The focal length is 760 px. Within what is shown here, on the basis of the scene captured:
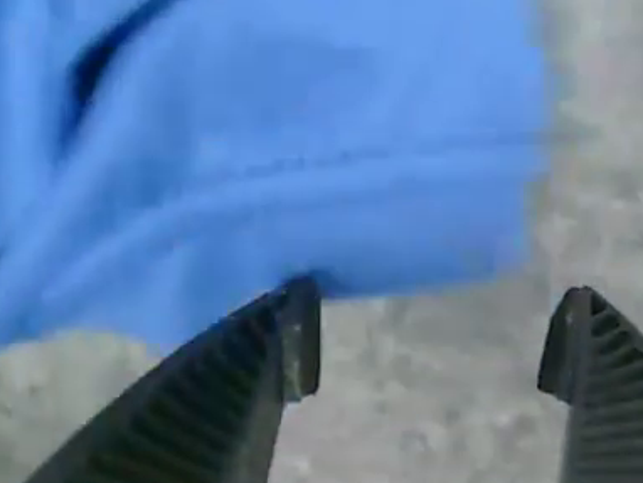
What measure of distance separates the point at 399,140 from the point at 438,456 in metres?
0.08

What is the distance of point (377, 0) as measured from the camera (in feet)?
0.50

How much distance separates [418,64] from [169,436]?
9.5cm

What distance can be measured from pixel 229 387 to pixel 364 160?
0.07 metres

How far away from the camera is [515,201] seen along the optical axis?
172 mm

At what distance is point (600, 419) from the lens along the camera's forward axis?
9.8 cm

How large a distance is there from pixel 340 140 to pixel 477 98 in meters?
0.03

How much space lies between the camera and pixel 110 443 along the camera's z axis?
0.09 meters

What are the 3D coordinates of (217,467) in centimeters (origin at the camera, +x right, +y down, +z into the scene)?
(-1.2, 2.7, 9.4)

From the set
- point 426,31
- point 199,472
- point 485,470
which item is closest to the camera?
point 199,472

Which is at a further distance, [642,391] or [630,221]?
[630,221]

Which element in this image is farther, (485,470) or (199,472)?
(485,470)

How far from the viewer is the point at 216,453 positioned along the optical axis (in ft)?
0.32

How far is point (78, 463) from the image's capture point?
8.9cm

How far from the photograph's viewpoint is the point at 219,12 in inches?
5.89

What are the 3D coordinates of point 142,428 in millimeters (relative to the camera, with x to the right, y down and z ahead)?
(-22, 22, 96)

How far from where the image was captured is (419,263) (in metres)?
0.17

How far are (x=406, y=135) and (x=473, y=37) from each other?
0.082ft

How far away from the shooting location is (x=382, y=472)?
19.7 centimetres

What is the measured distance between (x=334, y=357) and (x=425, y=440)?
0.03 metres

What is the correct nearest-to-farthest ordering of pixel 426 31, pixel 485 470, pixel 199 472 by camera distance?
pixel 199 472, pixel 426 31, pixel 485 470

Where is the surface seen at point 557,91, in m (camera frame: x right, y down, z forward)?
(0.053, -0.033, 0.167)

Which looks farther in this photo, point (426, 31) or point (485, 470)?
point (485, 470)
